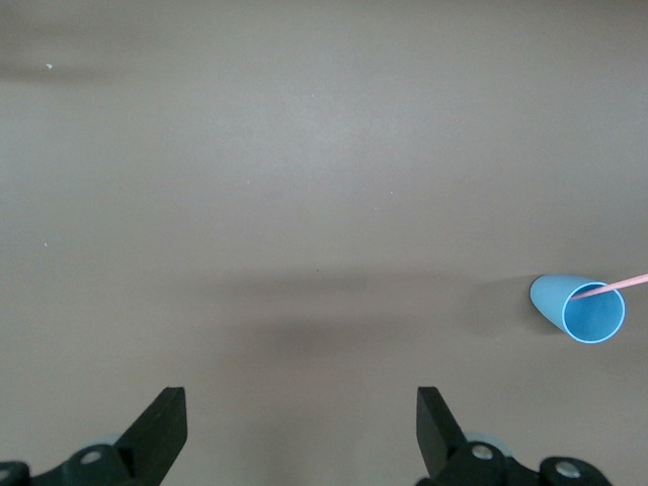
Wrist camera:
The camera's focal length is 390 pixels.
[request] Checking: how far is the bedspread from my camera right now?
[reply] This photo doesn't show any bedspread.
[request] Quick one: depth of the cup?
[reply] 21.8in
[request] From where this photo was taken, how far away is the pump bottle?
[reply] This photo doesn't show any pump bottle.
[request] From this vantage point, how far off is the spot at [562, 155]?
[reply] 21.6in
